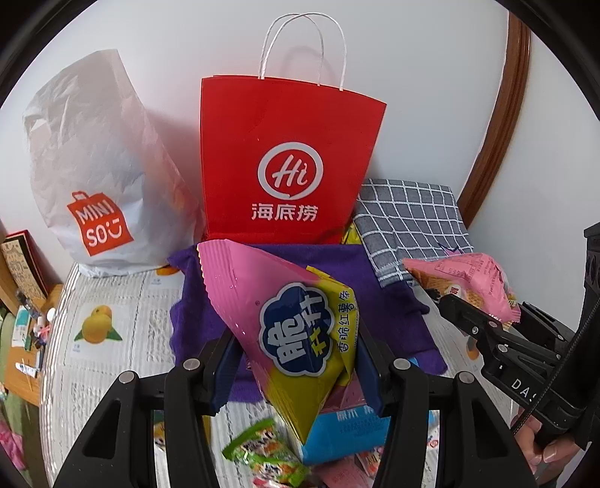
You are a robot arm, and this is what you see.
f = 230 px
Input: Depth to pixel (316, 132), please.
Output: About 246 millimeters
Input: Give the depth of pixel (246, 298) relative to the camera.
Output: About 93 millimeters
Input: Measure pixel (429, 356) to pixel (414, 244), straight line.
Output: About 212 millimeters
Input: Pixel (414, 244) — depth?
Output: About 390 millimeters
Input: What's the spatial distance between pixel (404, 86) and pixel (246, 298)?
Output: About 486 millimeters
